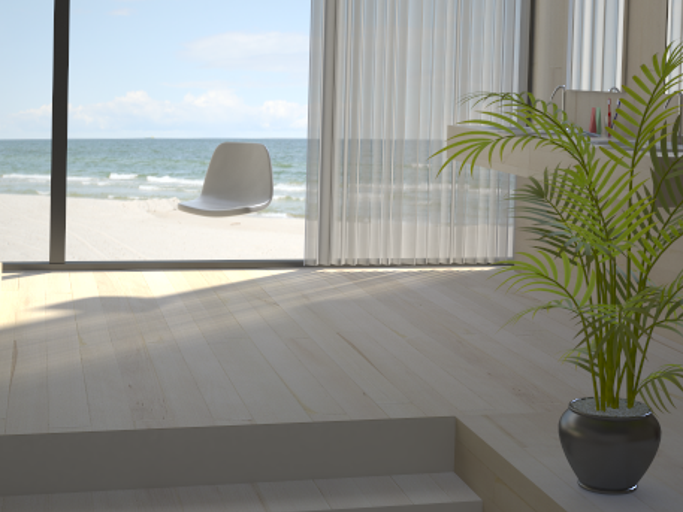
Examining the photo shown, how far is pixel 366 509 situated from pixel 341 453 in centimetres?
28

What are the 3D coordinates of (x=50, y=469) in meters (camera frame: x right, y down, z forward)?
(-0.81, 0.59, 3.82)

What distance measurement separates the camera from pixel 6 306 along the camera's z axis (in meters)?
5.72

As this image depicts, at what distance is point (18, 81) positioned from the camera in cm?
1643

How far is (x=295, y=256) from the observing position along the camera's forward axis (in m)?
17.3

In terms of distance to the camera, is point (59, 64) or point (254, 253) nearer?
point (59, 64)

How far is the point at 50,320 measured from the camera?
545cm

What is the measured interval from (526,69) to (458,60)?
1.23 ft

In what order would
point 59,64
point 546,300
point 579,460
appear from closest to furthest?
point 579,460 < point 546,300 < point 59,64

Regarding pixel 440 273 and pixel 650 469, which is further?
pixel 440 273

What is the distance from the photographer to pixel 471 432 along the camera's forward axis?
3925mm

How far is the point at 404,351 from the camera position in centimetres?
499

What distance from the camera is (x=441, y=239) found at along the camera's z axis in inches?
278

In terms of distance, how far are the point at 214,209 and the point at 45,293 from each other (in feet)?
2.76

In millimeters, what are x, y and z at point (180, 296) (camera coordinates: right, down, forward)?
(-727, 178, 6063)

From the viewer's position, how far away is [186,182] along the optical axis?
17.0 m

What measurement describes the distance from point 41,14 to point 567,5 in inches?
436

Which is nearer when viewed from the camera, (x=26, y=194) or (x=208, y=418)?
(x=208, y=418)

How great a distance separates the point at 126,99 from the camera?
55.0 ft

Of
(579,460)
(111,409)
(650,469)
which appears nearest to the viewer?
(579,460)

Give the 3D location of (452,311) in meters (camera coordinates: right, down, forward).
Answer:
(0.49, 0.24, 5.84)

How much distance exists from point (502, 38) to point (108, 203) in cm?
1071

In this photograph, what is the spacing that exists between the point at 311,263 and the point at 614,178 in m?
2.36
